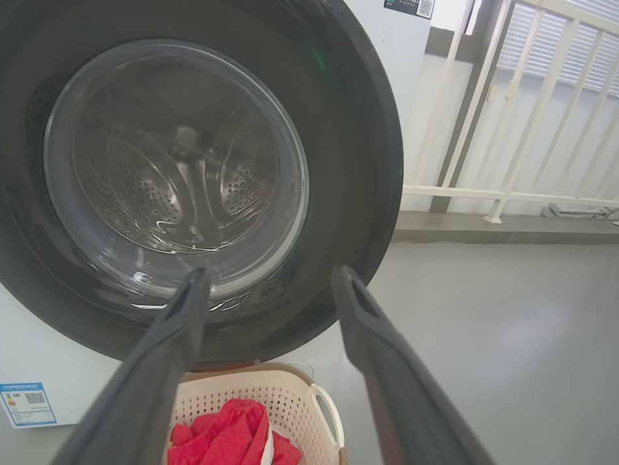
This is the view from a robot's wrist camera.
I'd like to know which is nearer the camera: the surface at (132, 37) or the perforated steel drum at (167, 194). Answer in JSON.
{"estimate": "surface at (132, 37)"}
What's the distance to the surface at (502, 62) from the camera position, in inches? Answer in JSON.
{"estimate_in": 57.0}
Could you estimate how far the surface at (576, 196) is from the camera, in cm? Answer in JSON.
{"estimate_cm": 190.4}
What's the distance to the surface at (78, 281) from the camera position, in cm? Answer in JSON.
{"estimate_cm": 35.8}
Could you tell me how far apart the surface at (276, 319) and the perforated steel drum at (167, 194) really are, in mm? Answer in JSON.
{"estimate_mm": 228}
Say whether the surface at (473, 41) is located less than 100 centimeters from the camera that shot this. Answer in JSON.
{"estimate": false}
